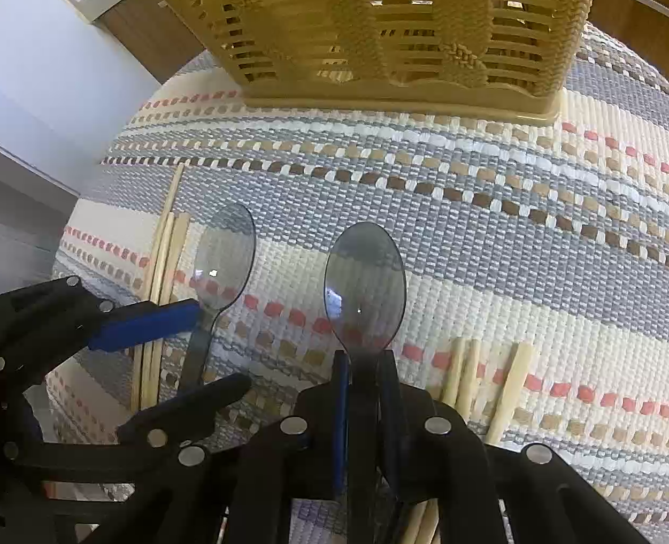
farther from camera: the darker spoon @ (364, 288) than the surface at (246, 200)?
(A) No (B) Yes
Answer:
(A) No
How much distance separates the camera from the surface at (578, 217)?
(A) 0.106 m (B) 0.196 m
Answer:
(A) 0.106 m
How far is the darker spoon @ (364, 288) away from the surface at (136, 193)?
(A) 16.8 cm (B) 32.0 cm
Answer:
(A) 16.8 cm
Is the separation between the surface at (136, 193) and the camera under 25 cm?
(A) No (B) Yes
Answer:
(B) Yes
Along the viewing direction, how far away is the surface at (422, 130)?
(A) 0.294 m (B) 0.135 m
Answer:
(B) 0.135 m
